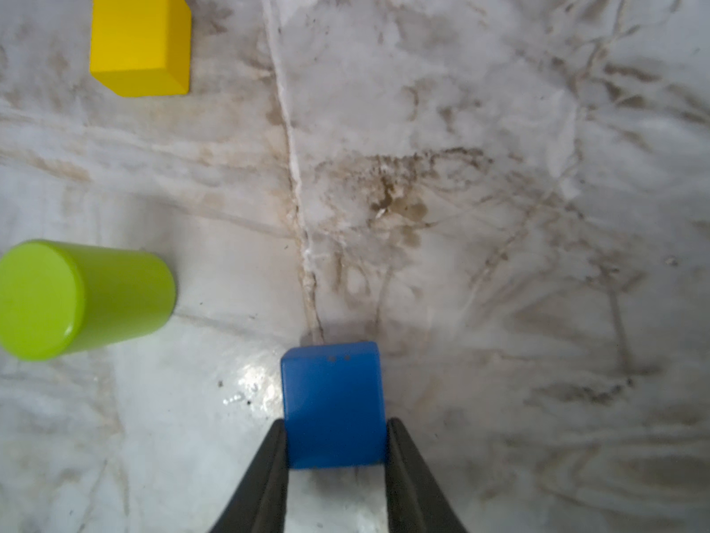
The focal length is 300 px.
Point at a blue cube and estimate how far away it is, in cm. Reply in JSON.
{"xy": [330, 376], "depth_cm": 8.7}
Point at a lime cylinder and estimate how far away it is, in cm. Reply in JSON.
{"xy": [70, 296], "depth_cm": 7.7}
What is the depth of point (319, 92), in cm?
11.0
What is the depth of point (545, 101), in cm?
10.1
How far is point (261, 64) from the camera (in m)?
0.11
